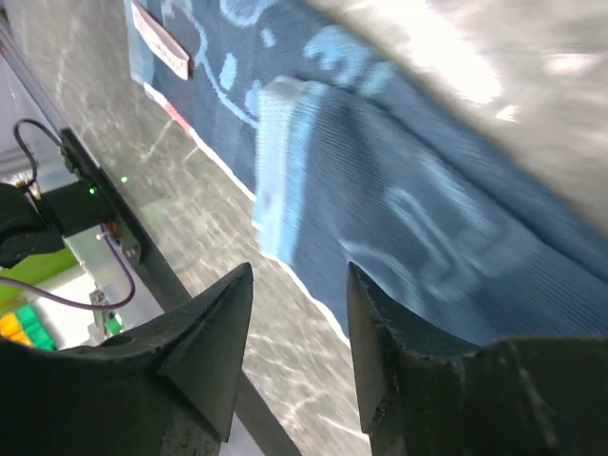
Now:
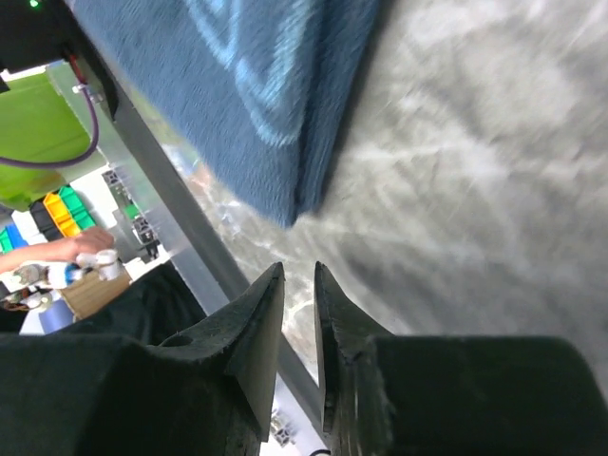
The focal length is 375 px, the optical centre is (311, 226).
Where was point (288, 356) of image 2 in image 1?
[286, 448]
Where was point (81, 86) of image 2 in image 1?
[103, 235]
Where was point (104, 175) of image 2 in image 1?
[91, 294]
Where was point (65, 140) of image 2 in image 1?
[47, 261]
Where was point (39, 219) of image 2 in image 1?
out of view
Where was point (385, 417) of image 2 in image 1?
on the gripper
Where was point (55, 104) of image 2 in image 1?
hidden
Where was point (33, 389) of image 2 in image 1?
on the gripper
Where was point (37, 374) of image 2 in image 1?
on the gripper
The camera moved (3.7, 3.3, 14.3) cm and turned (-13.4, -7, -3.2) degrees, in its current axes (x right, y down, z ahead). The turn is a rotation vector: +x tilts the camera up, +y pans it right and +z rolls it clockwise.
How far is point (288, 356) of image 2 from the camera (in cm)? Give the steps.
Match in image 1: (286, 448)
Lens distortion: small
Corrected for the turn = (286, 448) rotated by (13.4, 7, 3.2) degrees = (323, 342)
Parallax in x = 323 - 288 = 35 px
Pixels from centre = 323 - 311 = 12 px
Depth = (focal length * move right - pixels from centre * move ahead) / parallax = (375 * 3.7 - 12 * 14.3) / 35 = (1387.5 - 171.6) / 35 = 1215.9 / 35 = 34.7 cm
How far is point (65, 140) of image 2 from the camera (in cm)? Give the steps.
Match in image 1: (47, 261)
Lens distortion: small
Corrected for the turn = (47, 261) rotated by (13.4, 7, 3.2) degrees = (109, 161)
Parallax in x = 109 - 65 = 44 px
Pixels from centre = 109 - 311 = -202 px
Depth = (focal length * move right - pixels from centre * move ahead) / parallax = (375 * 3.7 - (-202) * 14.3) / 44 = (1387.5 - (-2888.6)) / 44 = 4276.1 / 44 = 97.2 cm
